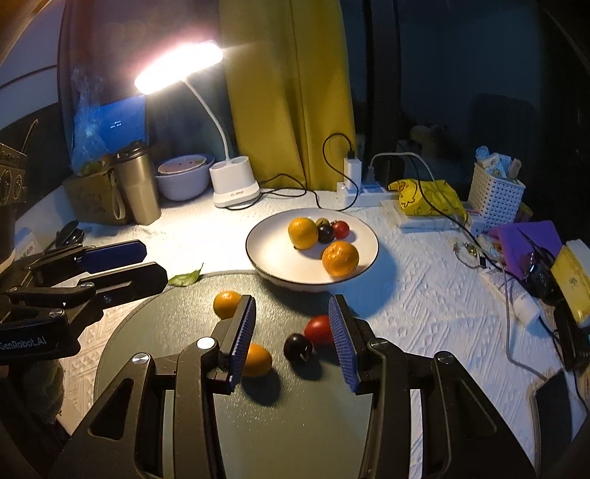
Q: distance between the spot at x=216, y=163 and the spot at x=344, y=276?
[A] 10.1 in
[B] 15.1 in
[B]

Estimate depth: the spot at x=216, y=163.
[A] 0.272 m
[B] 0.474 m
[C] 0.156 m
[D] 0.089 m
[B]

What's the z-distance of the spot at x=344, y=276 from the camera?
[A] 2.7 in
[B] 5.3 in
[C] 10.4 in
[C]

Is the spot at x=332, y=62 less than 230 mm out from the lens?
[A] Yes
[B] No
[B]

